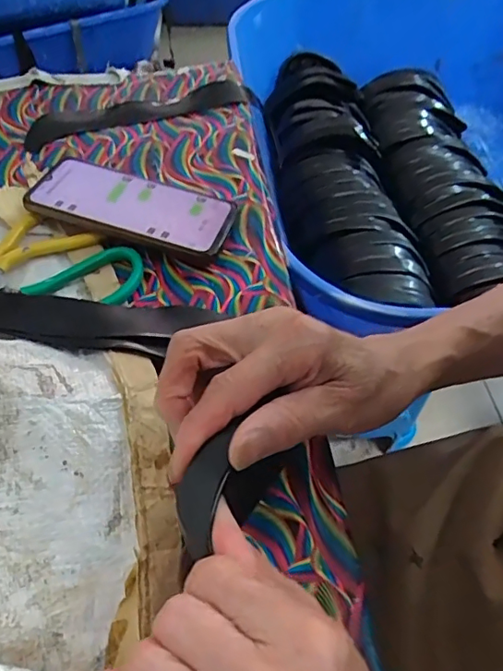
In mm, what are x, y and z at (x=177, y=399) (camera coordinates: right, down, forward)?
(-35, 30, 238)

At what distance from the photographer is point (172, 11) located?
1.980 m

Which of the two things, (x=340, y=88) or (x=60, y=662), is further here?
(x=340, y=88)

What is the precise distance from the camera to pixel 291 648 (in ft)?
0.553

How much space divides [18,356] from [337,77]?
2.313 feet

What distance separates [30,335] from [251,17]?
26.37 inches

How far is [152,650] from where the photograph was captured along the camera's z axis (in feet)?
0.568

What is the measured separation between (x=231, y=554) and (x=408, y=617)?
0.263 metres

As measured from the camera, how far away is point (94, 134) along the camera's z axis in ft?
1.654

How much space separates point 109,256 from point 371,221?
1.234 ft

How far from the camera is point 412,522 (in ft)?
1.400

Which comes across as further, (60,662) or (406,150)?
(406,150)

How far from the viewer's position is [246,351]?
0.803 ft

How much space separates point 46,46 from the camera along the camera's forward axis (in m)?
1.462

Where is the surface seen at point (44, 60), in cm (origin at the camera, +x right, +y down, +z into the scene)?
(-60.8, -79.7, 149.9)

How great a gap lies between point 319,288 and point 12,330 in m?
0.263

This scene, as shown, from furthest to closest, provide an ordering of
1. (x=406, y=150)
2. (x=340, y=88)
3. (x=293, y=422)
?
(x=340, y=88) > (x=406, y=150) > (x=293, y=422)

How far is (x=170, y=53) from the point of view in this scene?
1881 millimetres

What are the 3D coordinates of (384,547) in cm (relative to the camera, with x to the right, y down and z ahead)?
(10.5, 17.2, 42.4)

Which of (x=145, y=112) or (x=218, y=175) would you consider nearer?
(x=218, y=175)

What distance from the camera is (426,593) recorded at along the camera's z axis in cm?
39.8

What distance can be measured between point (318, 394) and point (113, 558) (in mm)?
146

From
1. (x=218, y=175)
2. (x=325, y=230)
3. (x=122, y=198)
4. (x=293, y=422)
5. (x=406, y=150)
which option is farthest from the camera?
(x=406, y=150)
